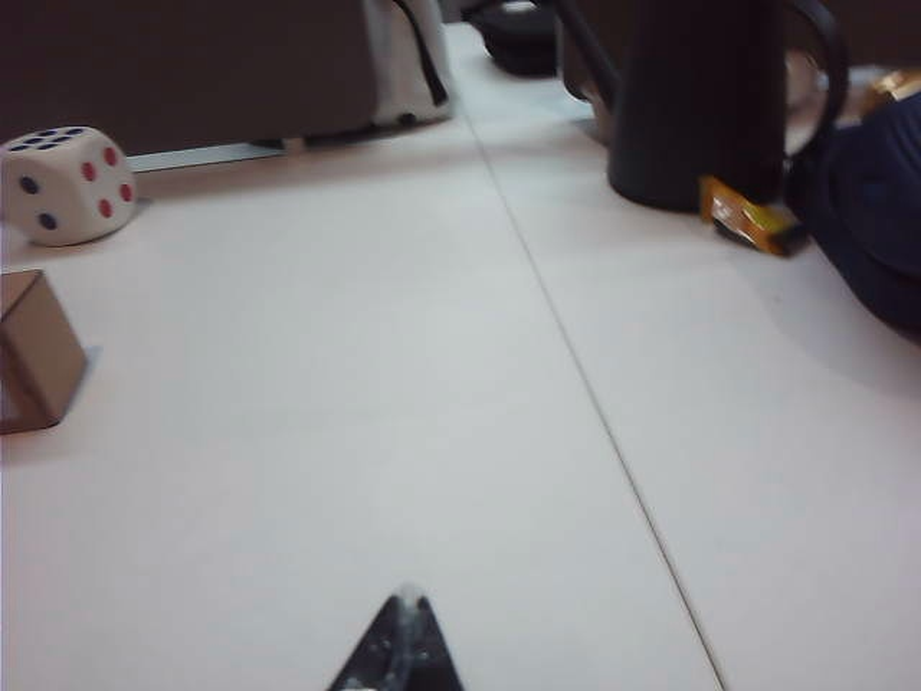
### lateral delta fingertips to the box at x=43, y=359
[cm] Digits only. Positive means right.
-22.9

